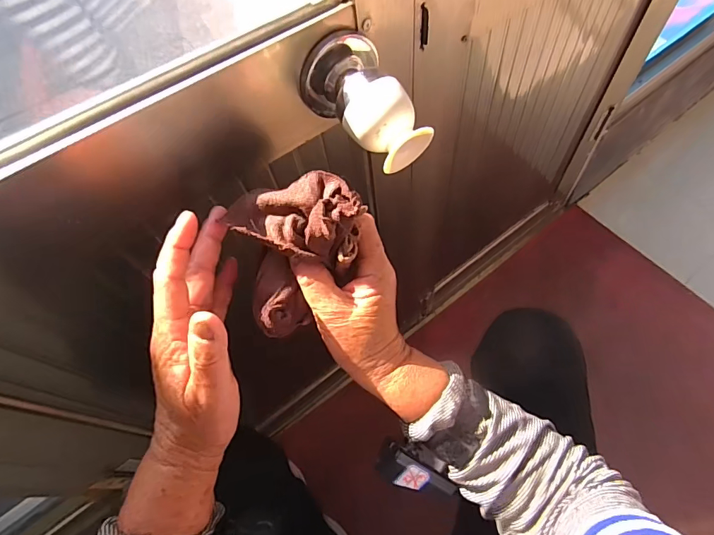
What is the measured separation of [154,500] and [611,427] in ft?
3.430

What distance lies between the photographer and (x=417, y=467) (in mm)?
358

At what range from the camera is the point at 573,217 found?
1.137 metres

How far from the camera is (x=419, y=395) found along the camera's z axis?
0.335m

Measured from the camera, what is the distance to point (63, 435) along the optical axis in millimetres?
664

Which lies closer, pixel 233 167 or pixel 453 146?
pixel 233 167

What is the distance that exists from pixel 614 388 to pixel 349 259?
0.970m

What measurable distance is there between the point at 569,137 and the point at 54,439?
103.8 cm

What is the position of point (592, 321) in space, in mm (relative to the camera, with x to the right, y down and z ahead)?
(577, 132, 999)

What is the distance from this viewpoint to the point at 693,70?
108.3cm

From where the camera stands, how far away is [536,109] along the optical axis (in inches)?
26.67

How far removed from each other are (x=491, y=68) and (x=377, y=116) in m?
0.277

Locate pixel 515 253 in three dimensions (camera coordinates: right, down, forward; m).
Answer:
(0.441, -0.040, 1.152)

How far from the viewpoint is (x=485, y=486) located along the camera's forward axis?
338mm

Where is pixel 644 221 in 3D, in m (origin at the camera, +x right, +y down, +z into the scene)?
(1.108, -0.179, 1.553)

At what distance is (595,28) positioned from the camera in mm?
595

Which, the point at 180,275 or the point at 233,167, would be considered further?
the point at 233,167

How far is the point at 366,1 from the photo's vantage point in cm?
33.2

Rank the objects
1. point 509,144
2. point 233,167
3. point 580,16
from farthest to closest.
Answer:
point 509,144 > point 580,16 > point 233,167

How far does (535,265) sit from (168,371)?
3.228ft

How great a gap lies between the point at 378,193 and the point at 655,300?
896 millimetres

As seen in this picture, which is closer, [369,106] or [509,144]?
[369,106]

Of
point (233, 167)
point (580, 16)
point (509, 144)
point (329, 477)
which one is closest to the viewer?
point (233, 167)
